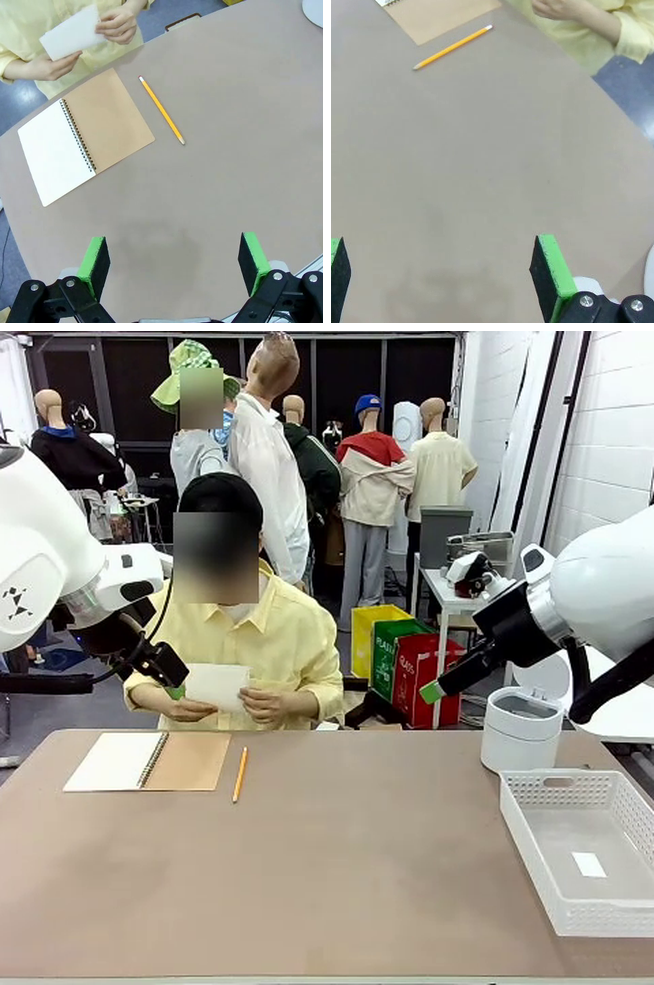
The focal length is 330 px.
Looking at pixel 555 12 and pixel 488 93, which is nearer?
pixel 488 93

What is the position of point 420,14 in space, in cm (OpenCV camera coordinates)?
(-13.7, -29.1, 59.8)

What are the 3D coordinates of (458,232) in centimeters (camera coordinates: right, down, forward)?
(-4.5, 10.0, 45.1)

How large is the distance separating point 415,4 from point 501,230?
0.473 meters

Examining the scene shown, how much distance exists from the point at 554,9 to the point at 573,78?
14.8 centimetres

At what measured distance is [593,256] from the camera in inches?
18.21

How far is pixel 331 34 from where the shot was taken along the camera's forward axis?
557 millimetres

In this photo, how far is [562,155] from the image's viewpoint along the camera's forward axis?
1.700ft

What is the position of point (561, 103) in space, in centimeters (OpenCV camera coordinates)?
(12.0, -9.8, 55.5)

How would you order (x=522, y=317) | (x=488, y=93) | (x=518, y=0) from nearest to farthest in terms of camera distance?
(x=522, y=317), (x=488, y=93), (x=518, y=0)

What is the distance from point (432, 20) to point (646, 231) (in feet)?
1.774

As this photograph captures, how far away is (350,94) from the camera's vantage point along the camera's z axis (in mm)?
511

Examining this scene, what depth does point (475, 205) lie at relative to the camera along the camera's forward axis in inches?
18.46

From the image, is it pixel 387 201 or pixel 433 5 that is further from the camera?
pixel 433 5

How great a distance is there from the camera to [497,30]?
23.77 inches

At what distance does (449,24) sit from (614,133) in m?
0.367

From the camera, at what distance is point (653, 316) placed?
0.284 ft

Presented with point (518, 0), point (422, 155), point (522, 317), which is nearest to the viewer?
point (522, 317)

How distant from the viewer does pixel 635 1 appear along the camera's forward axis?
0.599 metres

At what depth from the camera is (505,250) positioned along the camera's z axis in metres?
0.450

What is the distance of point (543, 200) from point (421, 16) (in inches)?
16.44

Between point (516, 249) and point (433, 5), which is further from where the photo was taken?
point (433, 5)

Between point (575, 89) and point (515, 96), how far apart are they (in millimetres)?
115
